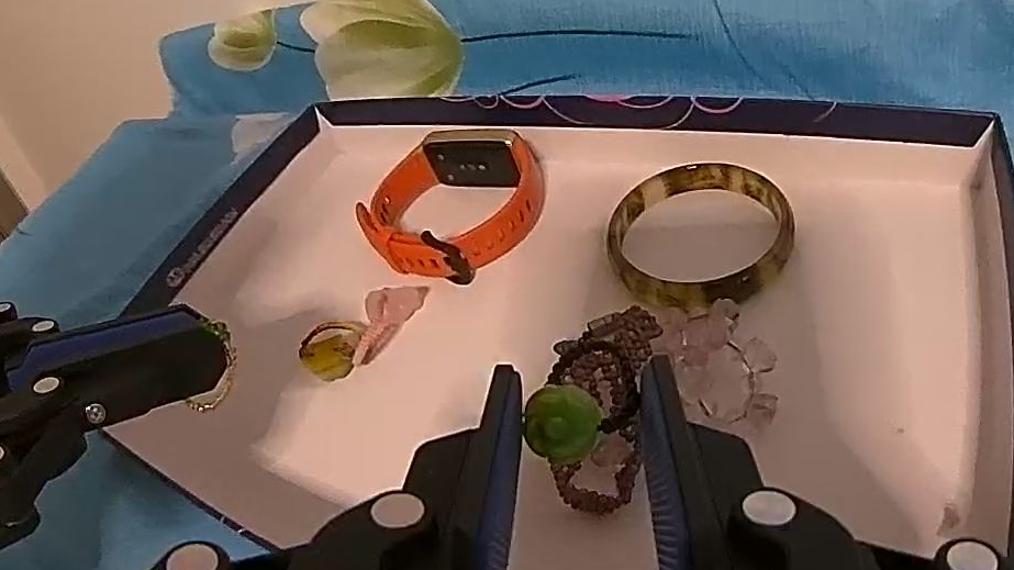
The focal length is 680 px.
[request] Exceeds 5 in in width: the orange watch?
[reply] no
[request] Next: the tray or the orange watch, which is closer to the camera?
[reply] tray
